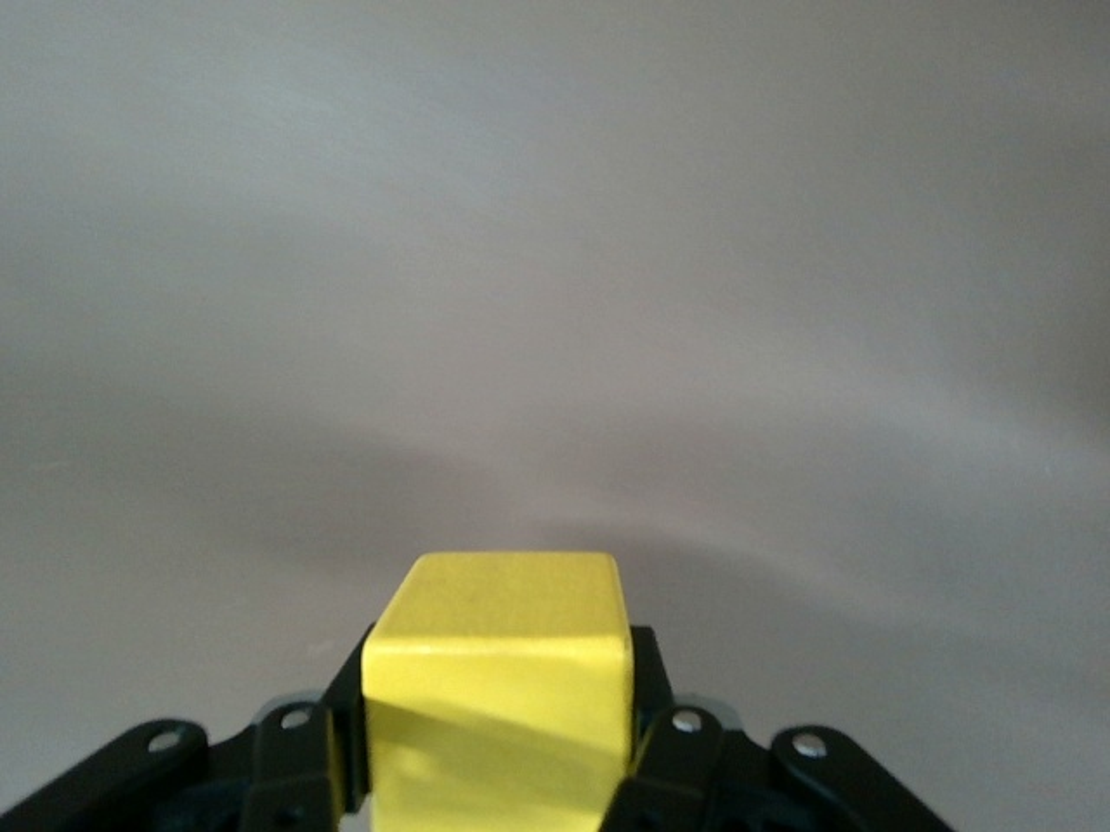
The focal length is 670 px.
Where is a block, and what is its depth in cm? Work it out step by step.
Location: (500, 666)
Edge pixels: (363, 692), (632, 692)
Apparent size = 632 - 363 = 269 px
True size ≈ 4.8 cm
Depth = focal length · true size / apparent size = 670 · 4.8 / 269 = 12.0 cm
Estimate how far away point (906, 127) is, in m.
0.226
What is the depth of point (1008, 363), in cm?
24.0
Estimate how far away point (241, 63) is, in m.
0.235
